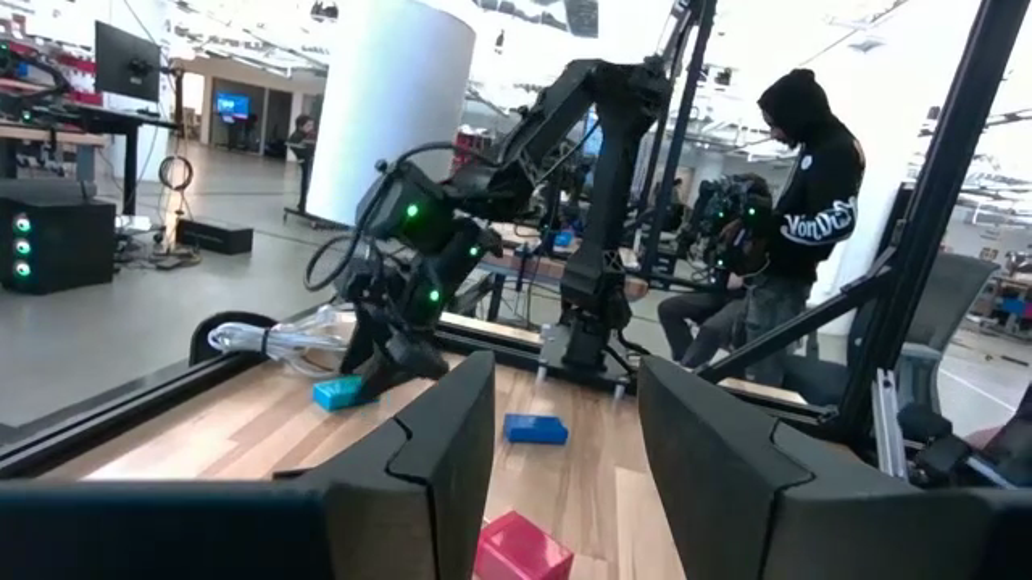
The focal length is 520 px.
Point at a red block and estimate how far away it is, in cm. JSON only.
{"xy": [521, 555], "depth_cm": 33.8}
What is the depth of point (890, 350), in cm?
65.0
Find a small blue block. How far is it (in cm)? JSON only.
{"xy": [334, 393], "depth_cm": 52.9}
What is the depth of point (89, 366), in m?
2.222
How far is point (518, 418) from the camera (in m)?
0.549
